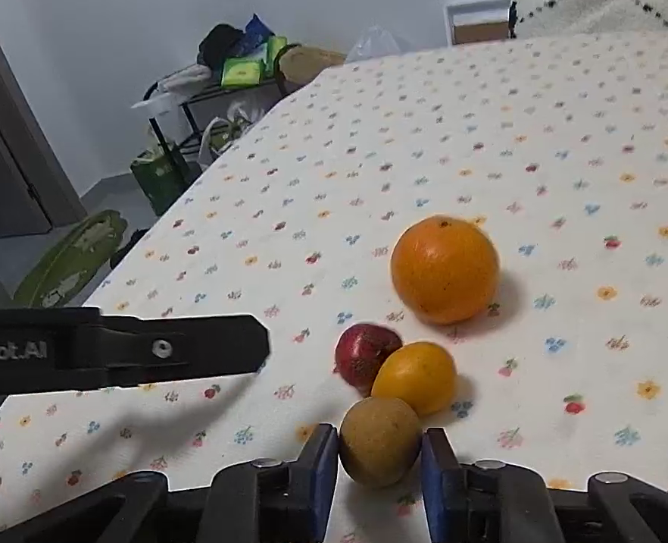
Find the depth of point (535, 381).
That's 7.0 inches.

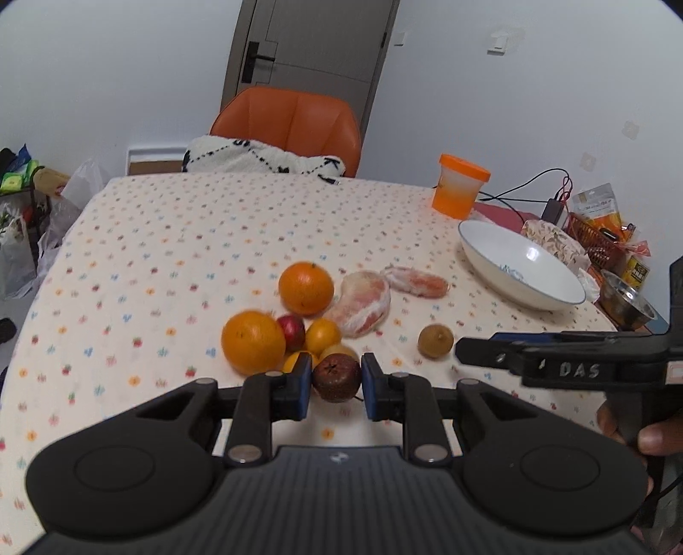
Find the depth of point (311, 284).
That's 9.1 inches.

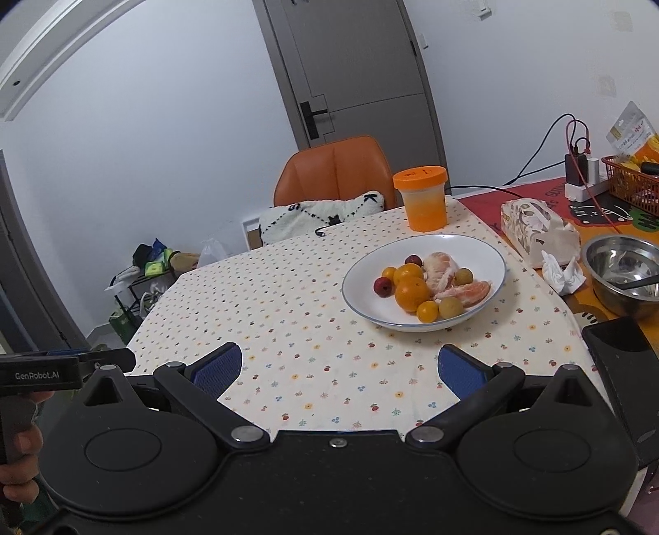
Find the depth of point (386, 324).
That's 12.1 inches.

